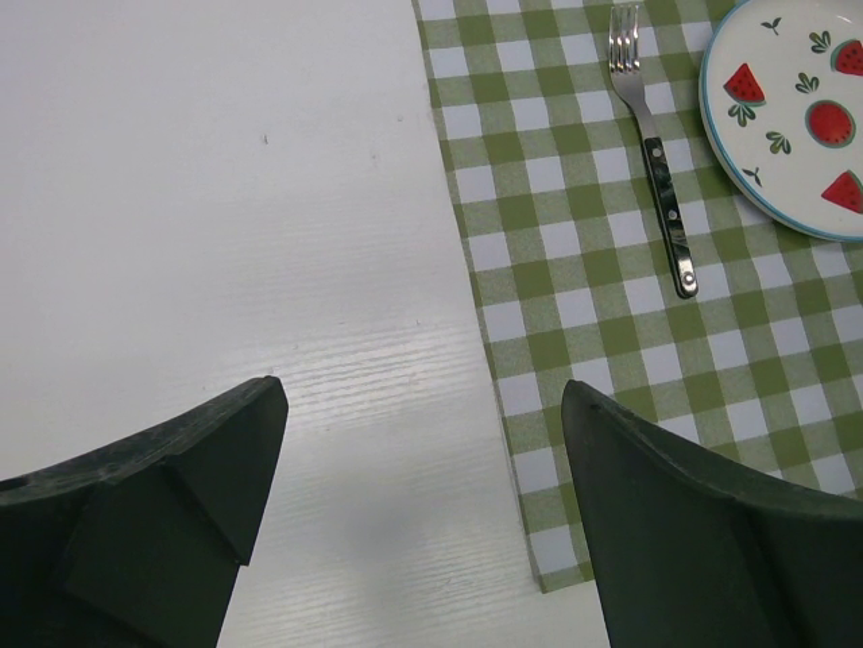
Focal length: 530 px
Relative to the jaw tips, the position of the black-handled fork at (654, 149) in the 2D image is higher.
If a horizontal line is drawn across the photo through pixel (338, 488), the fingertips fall above it.
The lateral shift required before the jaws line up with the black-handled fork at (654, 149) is 154 mm to the right.
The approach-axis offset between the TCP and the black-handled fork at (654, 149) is 251 mm.
